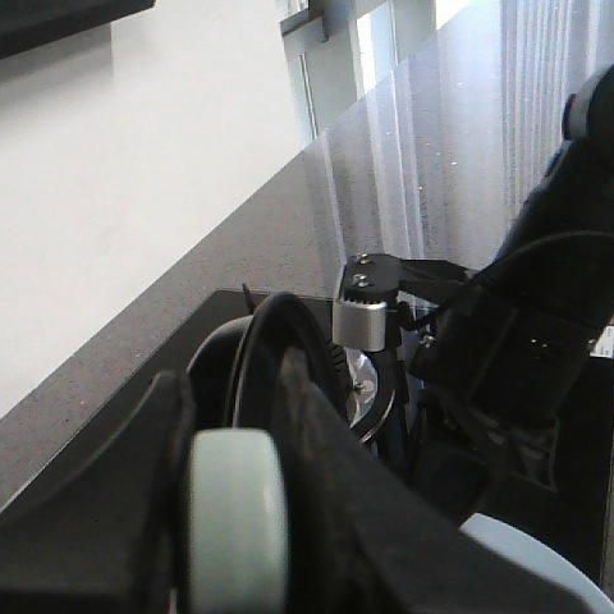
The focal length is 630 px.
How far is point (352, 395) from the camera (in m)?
0.504
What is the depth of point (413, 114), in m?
1.188
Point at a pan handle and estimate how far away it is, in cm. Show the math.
Location: (237, 563)
Endpoints: (187, 521), (288, 521)
Apparent span = 288 - 187 = 101 px
Actual span: about 1.4 cm
Depth = focal length * actual span / apparent span = 630 * 1.4 / 101 = 8.7 cm
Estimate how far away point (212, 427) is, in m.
0.133
